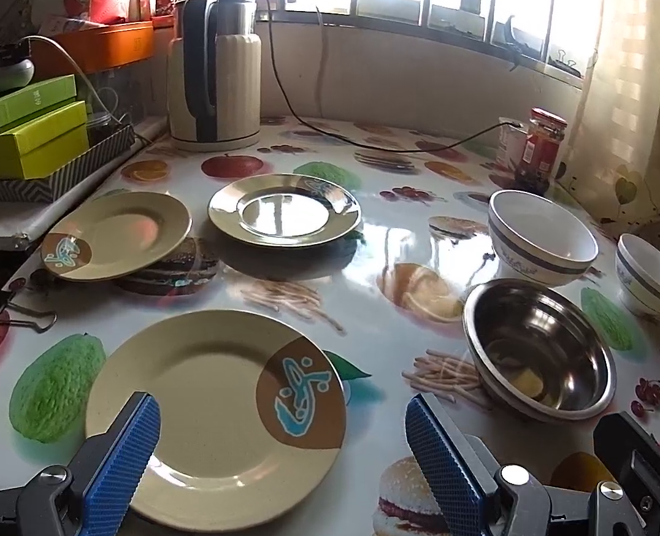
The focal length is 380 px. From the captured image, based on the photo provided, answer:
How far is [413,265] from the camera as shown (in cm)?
33.8

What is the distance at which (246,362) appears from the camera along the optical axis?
0.23 metres

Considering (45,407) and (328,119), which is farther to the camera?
(328,119)

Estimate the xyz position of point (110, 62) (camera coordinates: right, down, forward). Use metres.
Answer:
(-0.346, -0.354, 0.478)

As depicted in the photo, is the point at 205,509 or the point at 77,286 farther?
the point at 77,286

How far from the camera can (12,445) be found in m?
0.15

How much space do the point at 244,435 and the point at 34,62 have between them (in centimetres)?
65.6

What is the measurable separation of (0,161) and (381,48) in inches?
26.76

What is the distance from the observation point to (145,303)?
0.26 metres

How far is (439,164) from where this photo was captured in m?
0.58

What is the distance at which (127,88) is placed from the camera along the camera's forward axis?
589 mm

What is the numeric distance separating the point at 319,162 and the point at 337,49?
0.32 m

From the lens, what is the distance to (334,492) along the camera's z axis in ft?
0.55

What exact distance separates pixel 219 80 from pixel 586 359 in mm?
528

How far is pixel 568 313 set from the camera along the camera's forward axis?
0.836ft

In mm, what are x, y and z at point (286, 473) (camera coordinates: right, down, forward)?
(-19, 103, 167)

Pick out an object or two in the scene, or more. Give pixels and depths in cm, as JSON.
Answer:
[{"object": "large cream plate", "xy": [215, 414], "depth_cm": 19.3}, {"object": "kettle", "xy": [215, 77], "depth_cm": 45.7}]

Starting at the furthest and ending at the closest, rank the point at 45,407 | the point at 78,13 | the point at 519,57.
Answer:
the point at 519,57
the point at 78,13
the point at 45,407
